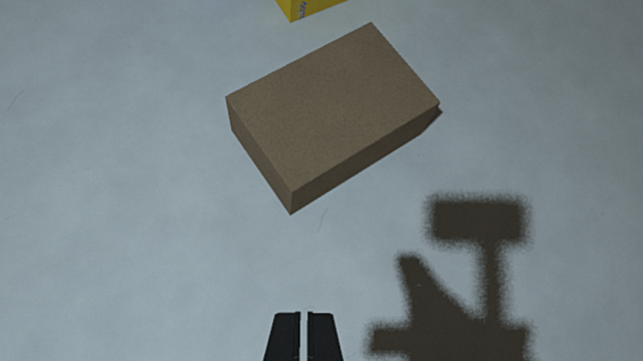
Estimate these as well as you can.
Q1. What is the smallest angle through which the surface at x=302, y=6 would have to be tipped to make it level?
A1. 90 degrees

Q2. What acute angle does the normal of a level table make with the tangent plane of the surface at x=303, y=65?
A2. 90 degrees

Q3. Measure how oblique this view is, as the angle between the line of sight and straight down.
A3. 23 degrees

